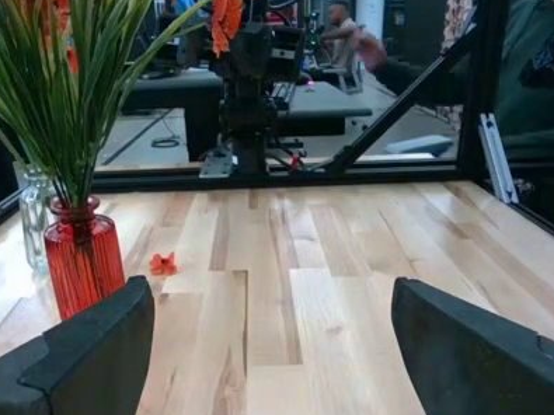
Is it the spot at (213,344) or the spot at (529,247) that's closer to the camera?

The spot at (213,344).

Let me know the depth of the spot at (201,348). [centimeters]

~36.8 cm.

When you look at this picture and think about how far things are from the camera, which would you say is nearer, the spot at (38,267) or the spot at (44,23)?

The spot at (44,23).

So how far away from us is the spot at (190,383) in this picture? [centimeters]

~33.0 cm.

